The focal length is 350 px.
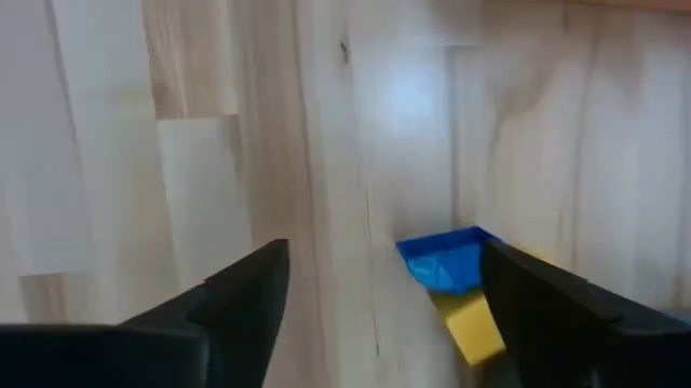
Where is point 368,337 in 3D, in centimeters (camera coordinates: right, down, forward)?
(1.1, 8.2, 20.3)

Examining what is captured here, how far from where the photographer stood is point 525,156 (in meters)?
0.192

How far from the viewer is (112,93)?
0.181 meters

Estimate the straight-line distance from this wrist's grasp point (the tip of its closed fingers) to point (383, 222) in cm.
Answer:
8.6

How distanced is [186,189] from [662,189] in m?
0.266

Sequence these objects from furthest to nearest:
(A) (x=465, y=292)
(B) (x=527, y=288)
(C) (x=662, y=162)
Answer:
(C) (x=662, y=162) → (A) (x=465, y=292) → (B) (x=527, y=288)

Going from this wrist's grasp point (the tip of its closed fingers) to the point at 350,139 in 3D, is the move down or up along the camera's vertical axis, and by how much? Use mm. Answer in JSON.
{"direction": "up", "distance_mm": 49}

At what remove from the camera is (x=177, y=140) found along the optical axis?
0.608 feet

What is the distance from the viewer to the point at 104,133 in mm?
183

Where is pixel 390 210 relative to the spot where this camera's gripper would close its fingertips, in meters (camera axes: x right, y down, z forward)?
(0.012, -0.011, 0.084)

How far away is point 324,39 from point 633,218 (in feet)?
0.655

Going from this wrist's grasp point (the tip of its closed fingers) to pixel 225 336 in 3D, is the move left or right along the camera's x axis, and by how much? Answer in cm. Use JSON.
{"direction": "left", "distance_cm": 3.4}

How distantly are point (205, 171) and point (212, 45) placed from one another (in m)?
0.066

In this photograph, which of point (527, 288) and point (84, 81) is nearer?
point (527, 288)

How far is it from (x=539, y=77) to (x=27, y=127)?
273 mm

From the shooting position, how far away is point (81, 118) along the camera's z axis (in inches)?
7.17

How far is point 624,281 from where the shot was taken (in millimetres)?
202

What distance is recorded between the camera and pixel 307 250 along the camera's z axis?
0.195 metres

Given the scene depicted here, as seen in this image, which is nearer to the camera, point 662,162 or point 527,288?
point 527,288

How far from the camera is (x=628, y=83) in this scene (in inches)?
7.41

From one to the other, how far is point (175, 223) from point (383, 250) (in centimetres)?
11.6

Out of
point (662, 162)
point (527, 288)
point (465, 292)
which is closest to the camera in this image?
point (527, 288)

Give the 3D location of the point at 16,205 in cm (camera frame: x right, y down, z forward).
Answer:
(-18.0, 0.5, 18.7)

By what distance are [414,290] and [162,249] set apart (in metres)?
0.143

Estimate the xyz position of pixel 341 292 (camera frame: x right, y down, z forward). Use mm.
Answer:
(-5, 55, 199)

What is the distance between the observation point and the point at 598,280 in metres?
0.202
